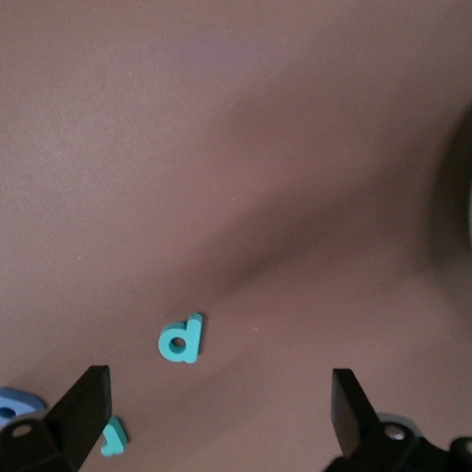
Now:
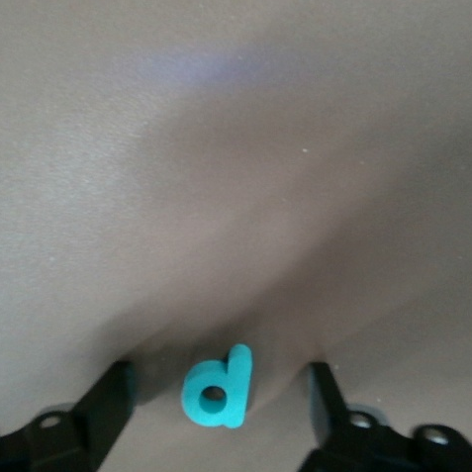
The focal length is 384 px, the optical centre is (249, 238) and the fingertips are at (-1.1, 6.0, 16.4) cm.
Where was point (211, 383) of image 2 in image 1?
[176, 335]
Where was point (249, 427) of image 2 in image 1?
[201, 364]
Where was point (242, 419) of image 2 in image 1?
[196, 358]
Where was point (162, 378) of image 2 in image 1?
[146, 328]
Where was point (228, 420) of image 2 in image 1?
[187, 358]
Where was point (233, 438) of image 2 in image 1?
[190, 370]
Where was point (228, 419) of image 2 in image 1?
[187, 357]
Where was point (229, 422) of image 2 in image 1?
[187, 359]
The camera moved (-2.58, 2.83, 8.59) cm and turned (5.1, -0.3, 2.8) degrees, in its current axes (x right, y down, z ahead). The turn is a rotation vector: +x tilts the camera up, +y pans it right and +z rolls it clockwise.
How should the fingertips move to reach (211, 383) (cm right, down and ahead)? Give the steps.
Same point in image 1: (176, 335)
Lens distortion: small
With the camera's turn undone = (176, 335) rotated by (-5.1, 0.3, -2.8) degrees = (182, 376)
Parallax in x = 182 - 211 = -29 px
Pixels from centre = 182 - 249 = -67 px
Depth = (focal length · move right - pixels from centre · move ahead) / parallax = (384 · (-2.58) - (-67) · 8.59) / (-29) = (-990.72 - (-575.53)) / (-29) = -415.19 / (-29) = 14.3 cm
Right of the camera = (x - centre x) · depth / focal length = (211 - 249) · 14.3 / 384 = -1.4 cm
Down from the camera = (y - centre y) · depth / focal length = (383 - 238) · 14.3 / 384 = 5.4 cm
From the fingertips = (right, down, depth) - fingertips = (-1.4, 5.4, 14.3) - (-1.1, 6.0, 16.4) = (-0.3, -0.6, -2.1) cm
If I closed now, would that point be between the fingertips? yes
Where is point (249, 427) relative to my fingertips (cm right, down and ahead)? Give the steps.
Same point in image 1: (201, 364)
Lens distortion: small
With the camera's turn undone = (201, 364) rotated by (-5.1, 0.3, -2.8) degrees = (209, 405)
Parallax in x = 209 - 249 = -40 px
Pixels from centre = 209 - 249 = -40 px
Depth = (focal length · move right - pixels from centre · move ahead) / parallax = (384 · (-2.58) - (-40) · 8.59) / (-40) = (-990.72 - (-343.6)) / (-40) = -647.12 / (-40) = 16.2 cm
Right of the camera = (x - centre x) · depth / focal length = (249 - 249) · 16.2 / 384 = 0.0 cm
Down from the camera = (y - centre y) · depth / focal length = (427 - 238) · 16.2 / 384 = 8.0 cm
From the fingertips = (right, down, depth) - fingertips = (0.0, 8.0, 16.2) - (-1.1, 6.0, 16.4) = (1.1, 2.0, -0.2) cm
If I closed now, would that point be between the fingertips? no
